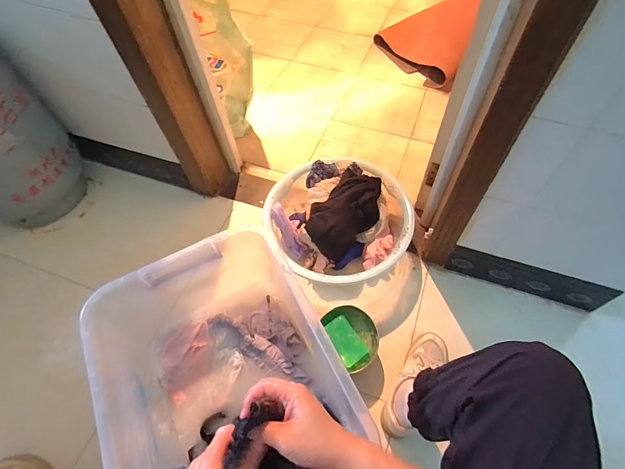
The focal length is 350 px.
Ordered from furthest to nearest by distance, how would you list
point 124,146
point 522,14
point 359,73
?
point 359,73 → point 124,146 → point 522,14

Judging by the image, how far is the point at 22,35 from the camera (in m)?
0.813

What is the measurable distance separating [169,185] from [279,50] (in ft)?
2.493

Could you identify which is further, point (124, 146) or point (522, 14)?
point (124, 146)

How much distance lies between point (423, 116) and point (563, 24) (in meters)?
0.878

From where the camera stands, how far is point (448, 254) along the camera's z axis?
891mm

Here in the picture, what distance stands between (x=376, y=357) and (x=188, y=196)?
28.43 inches

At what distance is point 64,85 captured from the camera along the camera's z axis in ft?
3.007

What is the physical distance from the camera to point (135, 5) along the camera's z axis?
0.656 meters

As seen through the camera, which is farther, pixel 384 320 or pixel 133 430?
pixel 384 320

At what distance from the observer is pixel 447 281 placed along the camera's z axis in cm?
94.7

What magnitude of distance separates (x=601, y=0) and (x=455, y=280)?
70.6 centimetres

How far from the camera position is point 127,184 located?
116.0 cm

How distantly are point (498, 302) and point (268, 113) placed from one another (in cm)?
96.1

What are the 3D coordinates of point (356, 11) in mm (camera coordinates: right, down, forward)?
(225, -1118, 1707)

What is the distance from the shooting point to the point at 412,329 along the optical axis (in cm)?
87.5

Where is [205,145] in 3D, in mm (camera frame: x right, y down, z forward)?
(-288, -246, 980)

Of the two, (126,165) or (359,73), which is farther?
(359,73)

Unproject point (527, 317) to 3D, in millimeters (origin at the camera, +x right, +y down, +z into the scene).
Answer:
(558, 213, 884)

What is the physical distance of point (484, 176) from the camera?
2.057 feet

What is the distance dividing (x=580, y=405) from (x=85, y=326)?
2.270 feet

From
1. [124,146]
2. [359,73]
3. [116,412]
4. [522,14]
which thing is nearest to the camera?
[522,14]

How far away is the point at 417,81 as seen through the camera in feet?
4.438
